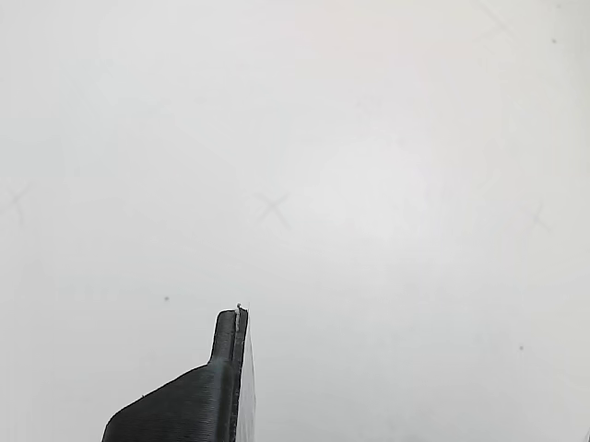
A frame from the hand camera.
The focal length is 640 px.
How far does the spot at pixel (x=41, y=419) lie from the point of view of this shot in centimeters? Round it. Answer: 19
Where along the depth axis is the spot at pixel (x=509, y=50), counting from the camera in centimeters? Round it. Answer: 28
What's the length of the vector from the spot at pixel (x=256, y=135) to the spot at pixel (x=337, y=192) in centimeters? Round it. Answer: 4
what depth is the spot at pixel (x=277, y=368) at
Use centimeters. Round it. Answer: 21
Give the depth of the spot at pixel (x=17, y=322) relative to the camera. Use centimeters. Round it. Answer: 21
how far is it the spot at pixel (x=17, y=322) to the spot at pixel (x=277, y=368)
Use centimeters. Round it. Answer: 10
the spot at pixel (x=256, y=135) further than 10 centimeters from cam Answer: Yes
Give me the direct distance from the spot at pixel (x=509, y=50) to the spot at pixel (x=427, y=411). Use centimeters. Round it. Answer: 17
